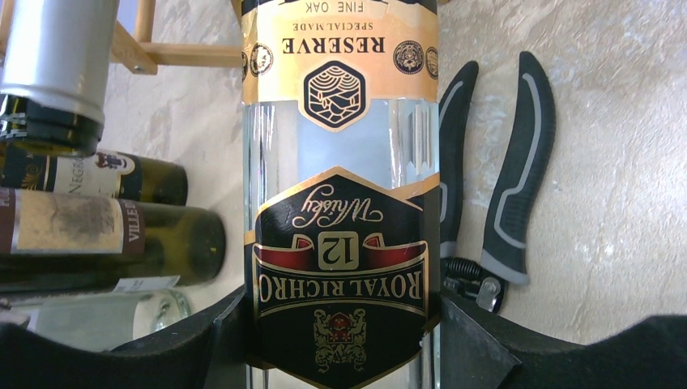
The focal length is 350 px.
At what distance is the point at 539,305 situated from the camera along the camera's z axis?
0.15 metres

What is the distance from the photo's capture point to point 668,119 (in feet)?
0.43

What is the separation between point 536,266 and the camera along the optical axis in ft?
0.51

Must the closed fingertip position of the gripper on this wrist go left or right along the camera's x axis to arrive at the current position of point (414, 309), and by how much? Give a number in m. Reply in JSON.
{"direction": "right", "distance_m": 0.021}

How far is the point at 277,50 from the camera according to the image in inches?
3.87

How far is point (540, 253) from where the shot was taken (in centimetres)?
15.4

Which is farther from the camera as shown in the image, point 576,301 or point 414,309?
point 576,301

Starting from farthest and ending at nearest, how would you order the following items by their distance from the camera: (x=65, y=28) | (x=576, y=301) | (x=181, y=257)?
(x=181, y=257) > (x=576, y=301) > (x=65, y=28)

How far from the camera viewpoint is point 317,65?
0.10 meters

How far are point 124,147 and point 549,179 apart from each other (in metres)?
0.61

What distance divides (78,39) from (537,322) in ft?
0.68

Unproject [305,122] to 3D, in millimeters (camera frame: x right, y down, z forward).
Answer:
(-12, -21, 97)

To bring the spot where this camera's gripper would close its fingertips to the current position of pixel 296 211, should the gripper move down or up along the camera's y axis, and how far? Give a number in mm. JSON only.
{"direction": "up", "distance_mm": 32}

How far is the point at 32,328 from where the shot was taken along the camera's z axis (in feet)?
0.93

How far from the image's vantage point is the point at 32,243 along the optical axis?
21.8 centimetres

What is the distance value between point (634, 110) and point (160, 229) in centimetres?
30.8

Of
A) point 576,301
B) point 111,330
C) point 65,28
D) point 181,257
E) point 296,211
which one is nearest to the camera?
point 296,211

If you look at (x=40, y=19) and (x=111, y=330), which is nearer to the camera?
(x=40, y=19)

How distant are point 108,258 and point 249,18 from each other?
8.96 inches

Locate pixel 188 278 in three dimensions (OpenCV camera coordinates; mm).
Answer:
(-140, 69, 304)

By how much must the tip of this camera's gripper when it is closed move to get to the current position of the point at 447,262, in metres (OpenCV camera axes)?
(0.051, -0.004, 0.028)

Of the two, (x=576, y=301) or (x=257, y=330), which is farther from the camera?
(x=576, y=301)

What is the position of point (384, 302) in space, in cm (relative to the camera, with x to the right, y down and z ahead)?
(1.0, 2.9, 9.9)

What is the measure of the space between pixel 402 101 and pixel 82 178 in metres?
0.34

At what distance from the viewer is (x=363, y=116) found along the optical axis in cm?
9.7

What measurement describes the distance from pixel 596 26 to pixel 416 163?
0.12 metres

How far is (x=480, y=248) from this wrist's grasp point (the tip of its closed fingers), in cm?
7.2
